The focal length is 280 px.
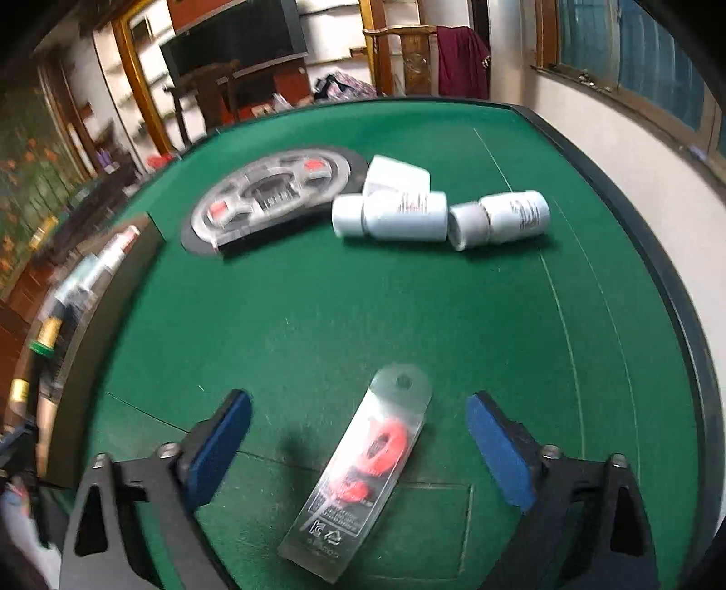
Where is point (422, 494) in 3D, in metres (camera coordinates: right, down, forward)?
(0.029, 0.083, 0.107)

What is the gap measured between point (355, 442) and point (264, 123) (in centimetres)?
68.9

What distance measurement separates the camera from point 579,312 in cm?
14.5

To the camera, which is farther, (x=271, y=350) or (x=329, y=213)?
(x=329, y=213)

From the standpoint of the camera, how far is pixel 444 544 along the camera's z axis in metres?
0.090

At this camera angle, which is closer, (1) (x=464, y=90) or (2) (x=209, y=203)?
(2) (x=209, y=203)

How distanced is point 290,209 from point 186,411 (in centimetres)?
19.7

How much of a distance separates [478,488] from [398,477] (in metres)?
0.039

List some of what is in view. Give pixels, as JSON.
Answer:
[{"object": "clear plastic blister pack", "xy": [358, 472]}]

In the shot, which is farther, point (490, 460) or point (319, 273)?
point (319, 273)

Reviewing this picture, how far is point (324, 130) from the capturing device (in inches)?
15.59

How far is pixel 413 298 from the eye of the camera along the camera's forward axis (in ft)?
0.561

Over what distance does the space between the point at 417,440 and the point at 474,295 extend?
9.6 cm

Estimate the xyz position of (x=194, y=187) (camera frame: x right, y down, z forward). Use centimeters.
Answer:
(-25.9, -20.0, 35.5)

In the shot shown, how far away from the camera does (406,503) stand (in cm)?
10.5

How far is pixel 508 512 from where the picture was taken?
0.092 meters

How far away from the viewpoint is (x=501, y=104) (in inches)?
17.12

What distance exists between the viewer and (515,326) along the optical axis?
14.9cm
